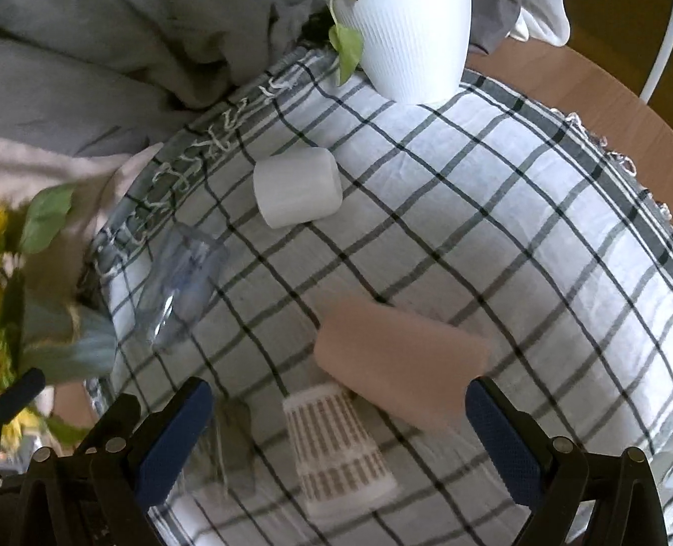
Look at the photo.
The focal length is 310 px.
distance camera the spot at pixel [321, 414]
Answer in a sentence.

It's 192mm away.

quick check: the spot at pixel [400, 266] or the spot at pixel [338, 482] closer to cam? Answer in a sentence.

That would be the spot at pixel [338, 482].

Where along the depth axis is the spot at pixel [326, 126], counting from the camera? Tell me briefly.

Roughly 325mm from the viewpoint.

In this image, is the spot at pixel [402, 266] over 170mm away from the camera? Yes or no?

yes

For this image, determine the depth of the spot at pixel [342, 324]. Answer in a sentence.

The spot at pixel [342, 324] sits about 199mm away.

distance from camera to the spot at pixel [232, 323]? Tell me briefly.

291mm or so.

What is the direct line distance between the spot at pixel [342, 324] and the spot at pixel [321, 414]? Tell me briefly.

Somewhere around 63mm.

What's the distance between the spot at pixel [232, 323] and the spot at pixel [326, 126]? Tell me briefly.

Around 239mm, point to point.

